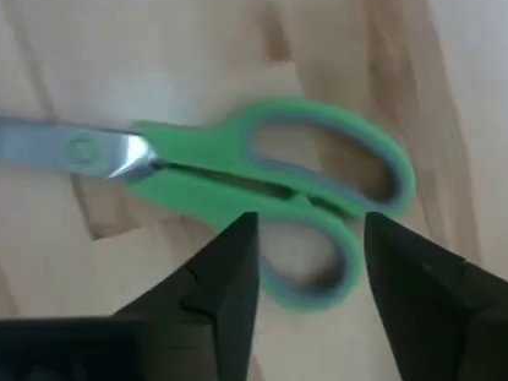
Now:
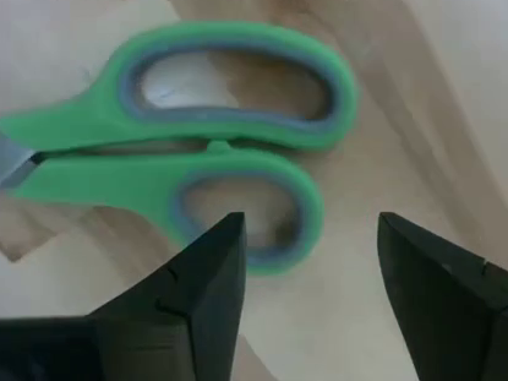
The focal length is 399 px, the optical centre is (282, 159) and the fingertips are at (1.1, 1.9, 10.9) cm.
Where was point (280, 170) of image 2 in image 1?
[338, 230]
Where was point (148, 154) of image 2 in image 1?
[241, 188]
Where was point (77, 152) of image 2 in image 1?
[193, 171]
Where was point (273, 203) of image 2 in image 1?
[322, 253]
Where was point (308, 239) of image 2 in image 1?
[344, 290]
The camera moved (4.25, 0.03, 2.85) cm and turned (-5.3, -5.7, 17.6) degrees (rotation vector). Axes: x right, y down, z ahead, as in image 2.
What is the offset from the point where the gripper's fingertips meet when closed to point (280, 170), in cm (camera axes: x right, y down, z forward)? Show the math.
Same point in image 1: (338, 230)
Lens distortion: small
With the camera's turn undone = (338, 230) rotated by (5.3, 5.7, -17.6) degrees = (391, 168)
Shift in x = 391 - 280 = 111 px
Pixels from centre = 391 - 282 = 109 px
Depth = (focal length * move right - pixels from centre * move ahead) / shift = (399 * 4.25 - 109 * 2.85) / 111 = (1695.75 - 310.65) / 111 = 1385.1 / 111 = 12.5 cm
Right of the camera = (x - centre x) * depth / focal length = (280 - 282) * 12.5 / 399 = -0.1 cm
Down from the camera = (y - centre y) * depth / focal length = (170 - 159) * 12.5 / 399 = 0.3 cm
From the fingertips = (right, down, depth) - fingertips = (-0.1, 0.3, 12.5) - (1.1, 1.9, 10.9) = (-1.2, -1.6, 1.6) cm
Between the fingers? no
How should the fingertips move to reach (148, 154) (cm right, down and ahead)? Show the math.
Same point in image 1: (241, 188)
Lens distortion: small
With the camera's turn undone = (241, 188) rotated by (5.3, 5.7, -17.6) degrees = (285, 156)
Shift in x = 285 - 148 = 137 px
Pixels from centre = 285 - 282 = 3 px
Depth = (focal length * move right - pixels from centre * move ahead) / shift = (399 * 4.25 - 3 * 2.85) / 137 = (1695.75 - 8.55) / 137 = 1687.2 / 137 = 12.3 cm
Right of the camera = (x - centre x) * depth / focal length = (148 - 282) * 12.3 / 399 = -4.1 cm
Down from the camera = (y - centre y) * depth / focal length = (154 - 159) * 12.3 / 399 = -0.2 cm
From the fingertips = (right, down, depth) - fingertips = (-4.1, -0.2, 12.3) - (1.1, 1.9, 10.9) = (-5.2, -2.1, 1.4) cm
Between the fingers? no
